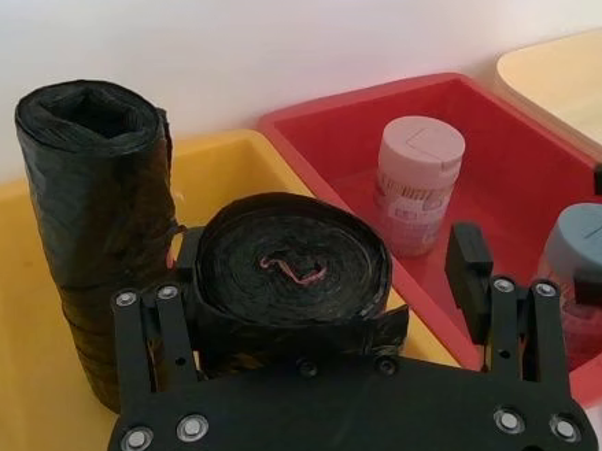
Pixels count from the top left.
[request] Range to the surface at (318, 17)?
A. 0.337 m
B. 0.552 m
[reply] A
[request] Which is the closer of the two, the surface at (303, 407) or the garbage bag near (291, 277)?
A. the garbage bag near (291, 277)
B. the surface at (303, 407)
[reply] B
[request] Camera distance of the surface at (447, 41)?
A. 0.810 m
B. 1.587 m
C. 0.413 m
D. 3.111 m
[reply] C
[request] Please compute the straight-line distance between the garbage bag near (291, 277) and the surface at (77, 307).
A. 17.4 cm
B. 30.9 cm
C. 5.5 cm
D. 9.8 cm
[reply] D
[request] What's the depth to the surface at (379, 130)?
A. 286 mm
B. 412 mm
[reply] B
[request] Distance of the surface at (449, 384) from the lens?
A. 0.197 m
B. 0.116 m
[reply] B
